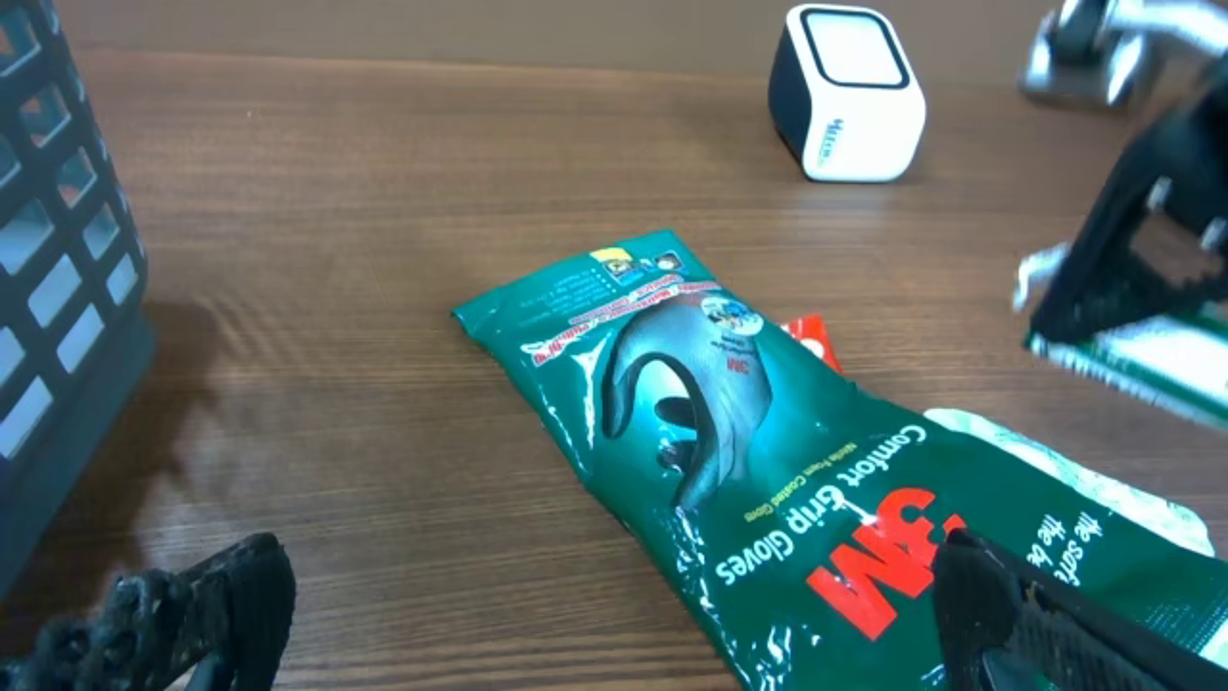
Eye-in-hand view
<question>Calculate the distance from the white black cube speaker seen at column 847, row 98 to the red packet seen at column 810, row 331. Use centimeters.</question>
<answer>20.3cm</answer>
